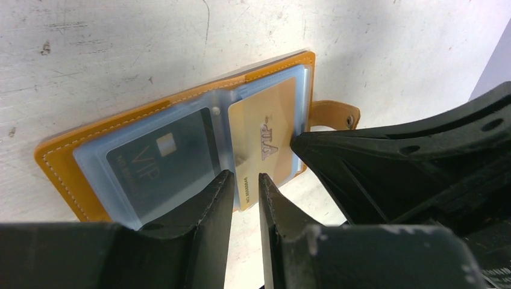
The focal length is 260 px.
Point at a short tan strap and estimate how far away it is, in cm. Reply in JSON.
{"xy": [334, 114], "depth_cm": 18.6}
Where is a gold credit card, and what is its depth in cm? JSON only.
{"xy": [261, 114], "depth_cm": 15.7}
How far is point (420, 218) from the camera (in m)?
0.131
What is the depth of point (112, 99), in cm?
11.3
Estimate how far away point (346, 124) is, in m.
0.181
